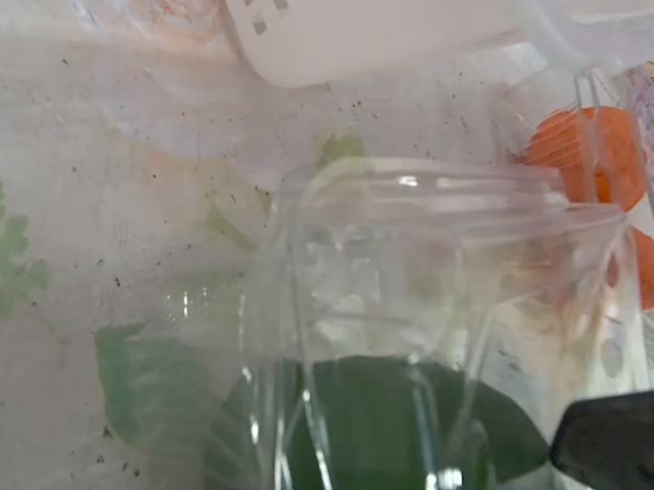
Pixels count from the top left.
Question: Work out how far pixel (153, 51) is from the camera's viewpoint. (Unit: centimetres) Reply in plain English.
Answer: From the viewpoint of this photo, pixel (153, 51) is 16.7 centimetres away.

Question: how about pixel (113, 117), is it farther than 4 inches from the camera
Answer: Yes.

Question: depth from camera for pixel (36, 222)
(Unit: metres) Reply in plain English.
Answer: The camera is separated from pixel (36, 222) by 0.131 metres.

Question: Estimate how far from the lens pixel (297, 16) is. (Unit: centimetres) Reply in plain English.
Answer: Looking through the camera, pixel (297, 16) is about 17.2 centimetres away.

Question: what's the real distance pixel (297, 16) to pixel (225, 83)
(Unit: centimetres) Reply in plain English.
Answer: The Euclidean distance from pixel (297, 16) to pixel (225, 83) measures 3.2 centimetres.

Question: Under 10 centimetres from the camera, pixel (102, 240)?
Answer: No.

